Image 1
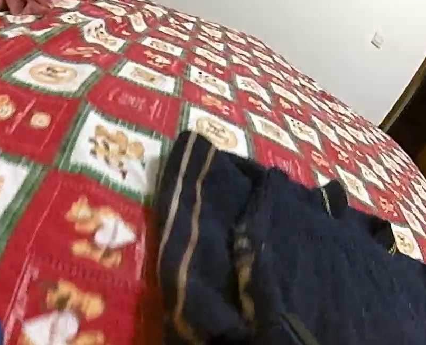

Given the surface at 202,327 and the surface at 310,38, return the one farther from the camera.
the surface at 310,38
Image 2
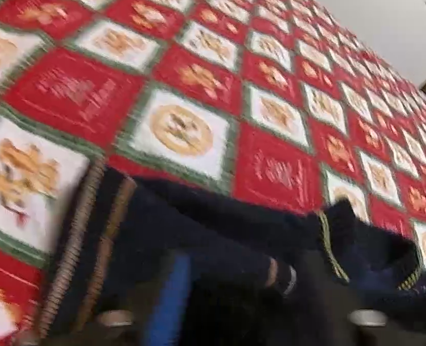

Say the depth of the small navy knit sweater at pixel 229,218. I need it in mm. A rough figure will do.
roughly 200 millimeters
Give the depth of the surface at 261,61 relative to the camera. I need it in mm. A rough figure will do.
roughly 425 millimeters
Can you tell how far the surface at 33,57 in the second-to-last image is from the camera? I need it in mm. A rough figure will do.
roughly 310 millimeters
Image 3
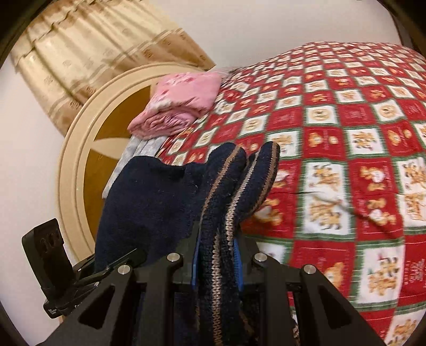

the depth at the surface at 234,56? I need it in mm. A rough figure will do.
roughly 1352 millimeters
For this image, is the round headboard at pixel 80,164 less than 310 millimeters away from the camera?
no
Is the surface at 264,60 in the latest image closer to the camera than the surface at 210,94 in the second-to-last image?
no
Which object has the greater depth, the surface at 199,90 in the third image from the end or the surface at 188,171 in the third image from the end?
the surface at 199,90 in the third image from the end
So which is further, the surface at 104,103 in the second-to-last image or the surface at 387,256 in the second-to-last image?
the surface at 387,256 in the second-to-last image
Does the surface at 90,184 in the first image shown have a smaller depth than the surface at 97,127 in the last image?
yes
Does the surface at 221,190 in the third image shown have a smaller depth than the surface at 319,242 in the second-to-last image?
yes
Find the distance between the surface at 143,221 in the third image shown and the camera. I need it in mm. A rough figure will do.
roughly 163 millimeters
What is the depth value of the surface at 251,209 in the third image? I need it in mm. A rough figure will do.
roughly 119 millimeters
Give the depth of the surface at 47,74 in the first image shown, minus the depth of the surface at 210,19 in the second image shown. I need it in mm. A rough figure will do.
-142 millimeters
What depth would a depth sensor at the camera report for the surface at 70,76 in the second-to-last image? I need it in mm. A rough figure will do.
roughly 234 millimeters
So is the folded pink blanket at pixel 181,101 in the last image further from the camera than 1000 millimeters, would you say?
no
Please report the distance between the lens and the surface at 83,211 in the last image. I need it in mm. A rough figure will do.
roughly 694 millimeters
